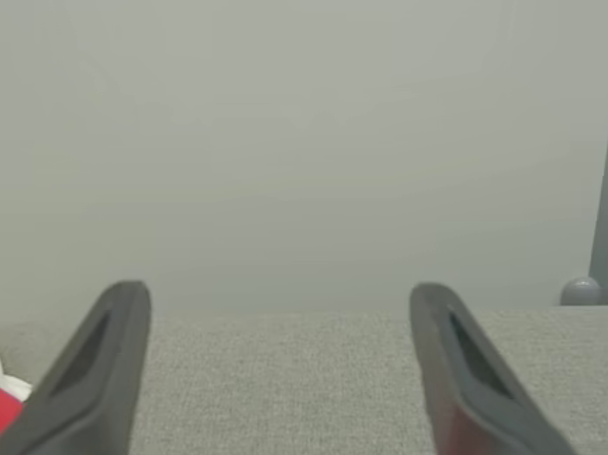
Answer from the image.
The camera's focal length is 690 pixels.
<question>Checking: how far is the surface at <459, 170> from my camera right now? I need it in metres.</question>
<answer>Approx. 0.686 meters.</answer>
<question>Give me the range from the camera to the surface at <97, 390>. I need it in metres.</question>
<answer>Approx. 0.083 meters.</answer>
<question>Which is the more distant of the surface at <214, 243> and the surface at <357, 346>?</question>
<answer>The surface at <214, 243>.</answer>
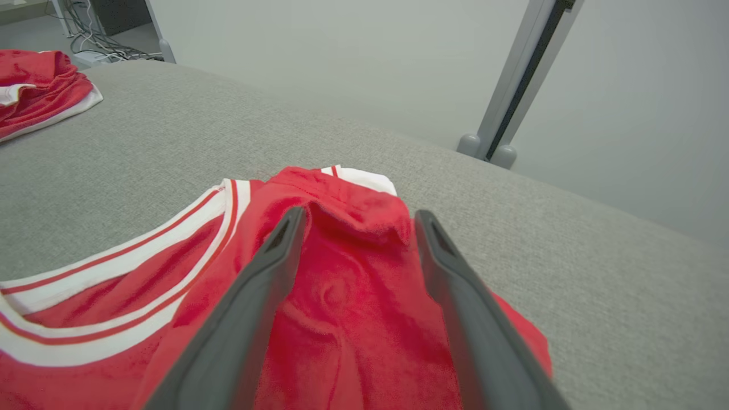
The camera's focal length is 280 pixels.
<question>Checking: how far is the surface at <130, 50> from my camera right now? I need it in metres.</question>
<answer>Approx. 1.393 meters.</answer>
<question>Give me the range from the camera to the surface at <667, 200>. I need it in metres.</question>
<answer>Approx. 0.441 meters.</answer>
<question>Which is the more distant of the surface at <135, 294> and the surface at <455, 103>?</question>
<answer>The surface at <455, 103>.</answer>
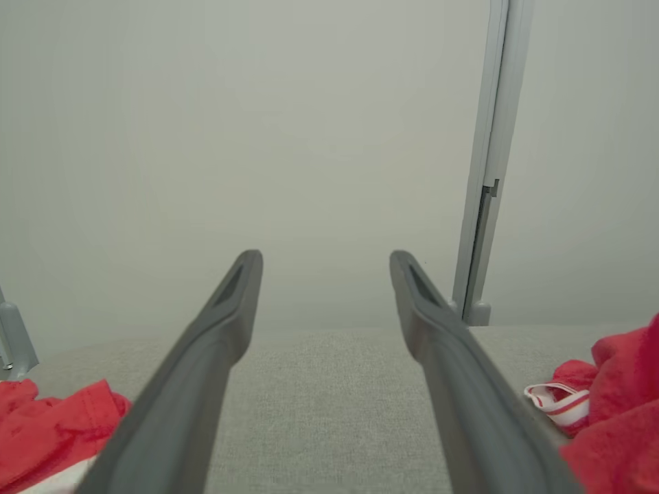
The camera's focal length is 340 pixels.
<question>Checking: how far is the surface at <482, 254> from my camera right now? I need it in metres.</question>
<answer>Approx. 0.678 meters.</answer>
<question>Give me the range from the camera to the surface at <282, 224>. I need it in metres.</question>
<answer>Approx. 0.654 meters.</answer>
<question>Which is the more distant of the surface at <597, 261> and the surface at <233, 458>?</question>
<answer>The surface at <597, 261>.</answer>
